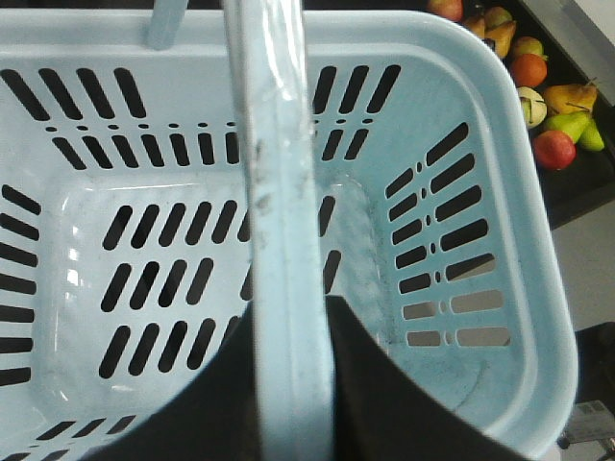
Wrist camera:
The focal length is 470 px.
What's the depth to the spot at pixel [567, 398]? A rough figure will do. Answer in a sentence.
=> I'd estimate 182 mm.
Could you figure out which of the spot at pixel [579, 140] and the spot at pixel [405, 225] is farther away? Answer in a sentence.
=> My answer is the spot at pixel [579, 140].
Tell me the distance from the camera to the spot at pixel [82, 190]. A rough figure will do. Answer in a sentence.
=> It's 327 mm away.
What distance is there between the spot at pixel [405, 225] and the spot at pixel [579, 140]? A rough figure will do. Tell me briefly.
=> Somewhere around 1065 mm.
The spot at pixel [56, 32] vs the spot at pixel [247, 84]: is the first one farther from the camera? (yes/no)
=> Yes.
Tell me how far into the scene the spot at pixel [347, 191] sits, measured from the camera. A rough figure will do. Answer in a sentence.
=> The depth is 350 mm.
